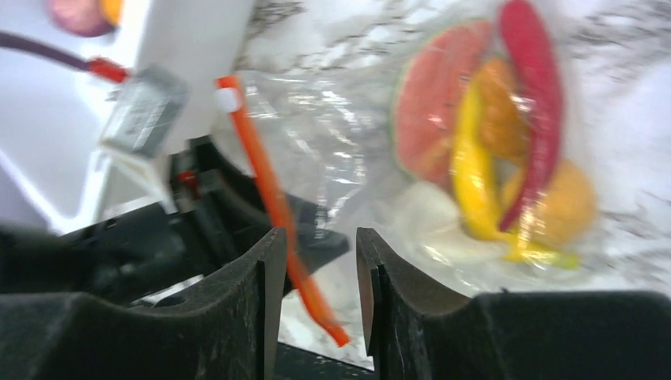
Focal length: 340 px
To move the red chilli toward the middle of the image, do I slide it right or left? left
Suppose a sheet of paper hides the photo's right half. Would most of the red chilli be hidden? yes
